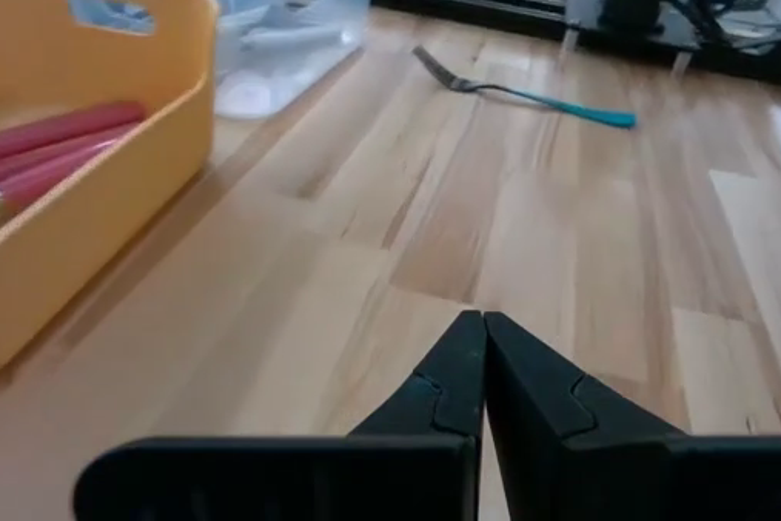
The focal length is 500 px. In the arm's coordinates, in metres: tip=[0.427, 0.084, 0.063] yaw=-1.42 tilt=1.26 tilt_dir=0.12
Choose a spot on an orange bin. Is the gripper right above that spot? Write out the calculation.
Orange bin: at (34, 65)
Spot straight below the gripper: (447, 493)
Error right in the image ~ -0.227 m
Error up in the image ~ 0.194 m
Image right, in the arm's axes = (cos(yaw), sin(yaw)) = (cos(-1.42), sin(-1.42)) = (0.150, -0.989)
Image up, in the arm's axes = (-sin(yaw), cos(yaw)) = (0.989, 0.150)
Move = error right * image right + error up * image up = -0.227 * (0.150, -0.989) + 0.194 * (0.989, 0.150) = (0.158, 0.254) m
New position = tip + move = (0.427, 0.084) + (0.158, 0.254) = (0.585, 0.338) m
Distance to move = sqrt(0.158**2 + 0.254**2) = 0.299 m
Lined up (within 0.02 m)? 0.299 >= 0.02, so no
